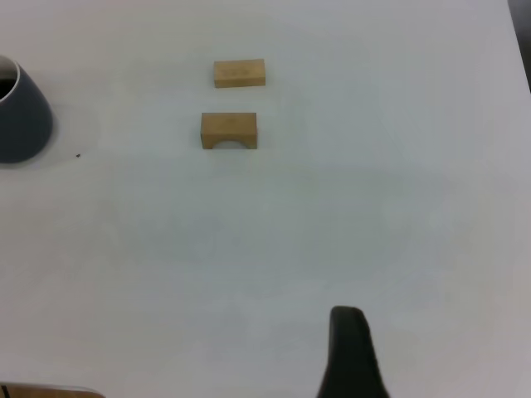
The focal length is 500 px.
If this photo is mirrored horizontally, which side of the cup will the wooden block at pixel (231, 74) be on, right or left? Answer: Left
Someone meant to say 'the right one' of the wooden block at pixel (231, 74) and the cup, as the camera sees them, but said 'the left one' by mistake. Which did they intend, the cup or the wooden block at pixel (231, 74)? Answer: The wooden block
